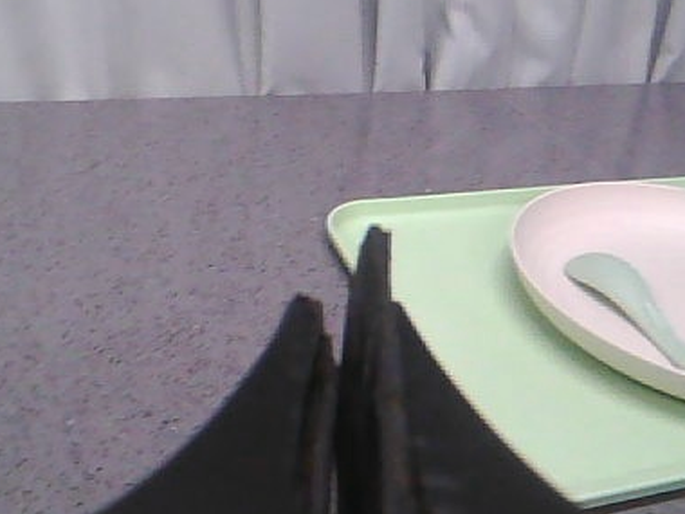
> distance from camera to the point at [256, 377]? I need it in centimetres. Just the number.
9.9
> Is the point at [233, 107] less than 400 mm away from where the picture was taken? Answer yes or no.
no
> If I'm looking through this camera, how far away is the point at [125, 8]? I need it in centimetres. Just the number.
70.5
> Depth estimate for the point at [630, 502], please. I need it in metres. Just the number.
0.394
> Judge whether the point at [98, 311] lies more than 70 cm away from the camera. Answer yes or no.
no
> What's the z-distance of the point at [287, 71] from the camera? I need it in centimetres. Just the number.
77.3
